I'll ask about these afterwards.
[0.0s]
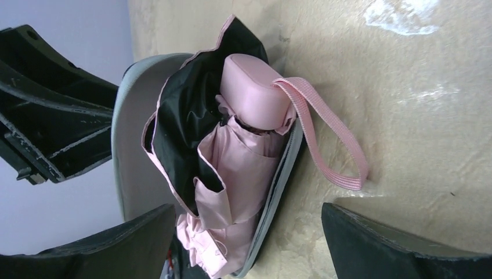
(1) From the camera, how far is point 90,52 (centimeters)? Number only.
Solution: 68.5
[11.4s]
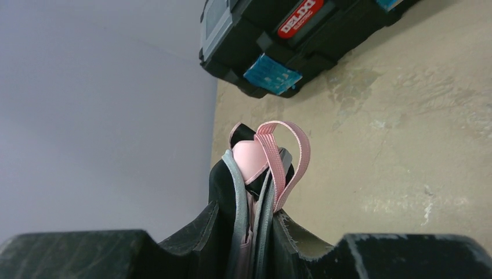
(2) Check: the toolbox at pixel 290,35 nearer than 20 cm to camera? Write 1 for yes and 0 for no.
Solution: 0
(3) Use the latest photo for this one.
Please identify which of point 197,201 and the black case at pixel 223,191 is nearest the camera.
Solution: black case at pixel 223,191
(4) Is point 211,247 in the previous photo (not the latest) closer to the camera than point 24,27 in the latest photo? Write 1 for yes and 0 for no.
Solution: 1
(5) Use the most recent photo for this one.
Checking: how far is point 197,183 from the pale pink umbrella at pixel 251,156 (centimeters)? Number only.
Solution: 77.5
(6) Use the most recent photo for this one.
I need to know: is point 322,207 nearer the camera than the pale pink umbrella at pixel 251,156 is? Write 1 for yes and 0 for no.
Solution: 0
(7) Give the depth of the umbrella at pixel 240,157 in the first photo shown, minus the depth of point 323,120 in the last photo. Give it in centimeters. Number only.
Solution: -32.4
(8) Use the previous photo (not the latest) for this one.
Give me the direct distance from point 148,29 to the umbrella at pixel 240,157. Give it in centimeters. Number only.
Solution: 49.2
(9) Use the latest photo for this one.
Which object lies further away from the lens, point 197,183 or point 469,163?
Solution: point 197,183
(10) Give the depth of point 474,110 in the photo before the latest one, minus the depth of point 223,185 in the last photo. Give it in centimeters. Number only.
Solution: -3.2
